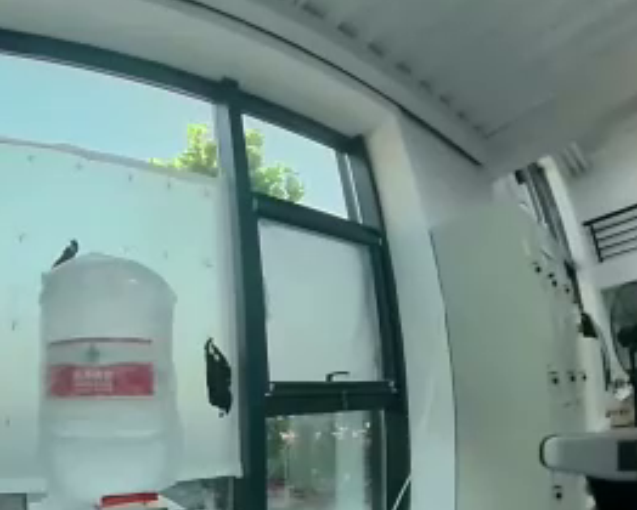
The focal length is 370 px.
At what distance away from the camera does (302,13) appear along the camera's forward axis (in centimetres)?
186.0

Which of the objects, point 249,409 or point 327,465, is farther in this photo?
point 327,465

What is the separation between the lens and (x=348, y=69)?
2094 millimetres

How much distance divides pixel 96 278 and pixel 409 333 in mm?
1704

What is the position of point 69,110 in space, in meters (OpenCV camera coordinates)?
(-0.984, -0.672, 1.291)

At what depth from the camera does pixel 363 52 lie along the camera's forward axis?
2.134 meters

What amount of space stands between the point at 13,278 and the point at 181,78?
1.294 meters

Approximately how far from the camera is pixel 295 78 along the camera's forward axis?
194.1 centimetres

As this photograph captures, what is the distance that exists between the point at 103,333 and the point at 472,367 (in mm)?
1677

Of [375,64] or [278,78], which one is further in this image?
[375,64]

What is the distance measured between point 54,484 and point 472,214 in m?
1.970

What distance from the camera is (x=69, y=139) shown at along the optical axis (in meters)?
1.241

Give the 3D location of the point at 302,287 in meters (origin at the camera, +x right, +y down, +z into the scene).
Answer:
(-0.068, 0.147, 1.709)

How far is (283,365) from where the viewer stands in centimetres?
148.4

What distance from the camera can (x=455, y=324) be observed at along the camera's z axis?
6.069 feet

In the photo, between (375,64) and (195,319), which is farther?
(375,64)

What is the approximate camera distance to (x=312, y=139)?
88.98 inches
